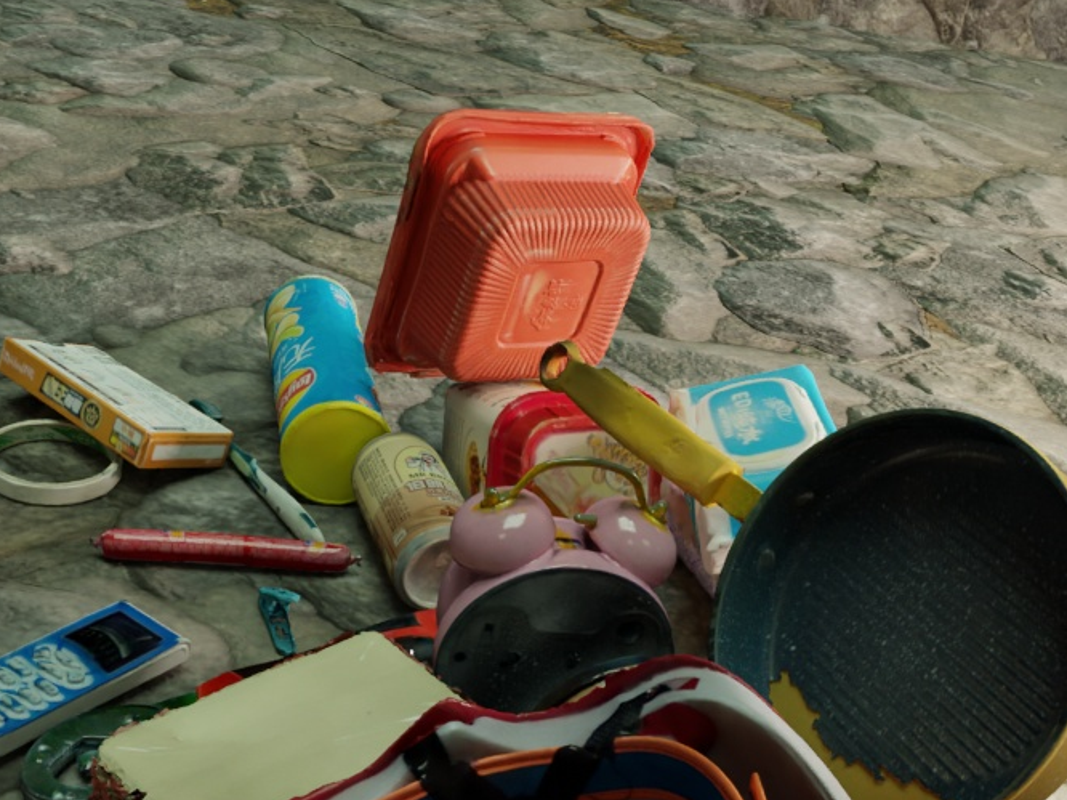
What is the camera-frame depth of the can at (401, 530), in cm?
86.2
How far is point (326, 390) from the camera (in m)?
0.953
